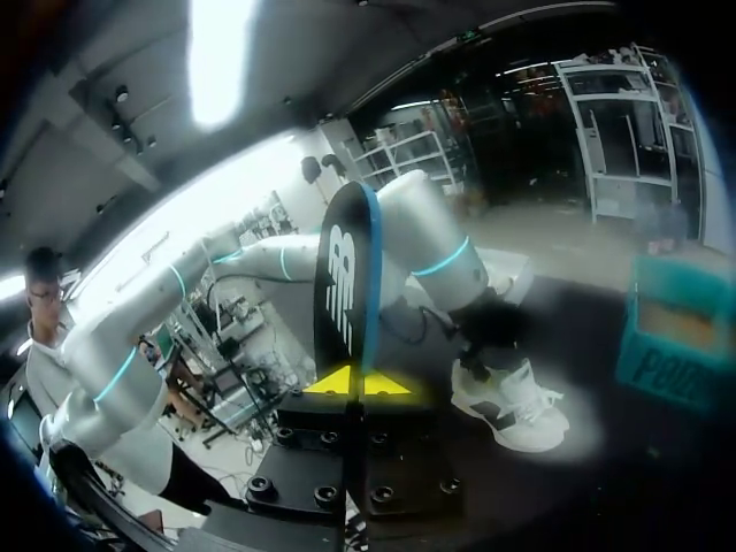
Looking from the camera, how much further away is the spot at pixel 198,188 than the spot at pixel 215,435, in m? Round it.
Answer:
1.8 m
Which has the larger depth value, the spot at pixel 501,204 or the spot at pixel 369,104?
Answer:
the spot at pixel 369,104
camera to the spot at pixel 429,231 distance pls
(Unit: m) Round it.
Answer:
0.3 m
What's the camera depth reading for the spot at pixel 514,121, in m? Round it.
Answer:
2.6 m
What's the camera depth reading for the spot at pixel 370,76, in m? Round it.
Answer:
3.1 m
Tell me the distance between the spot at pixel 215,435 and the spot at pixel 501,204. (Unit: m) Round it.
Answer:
4.6 m
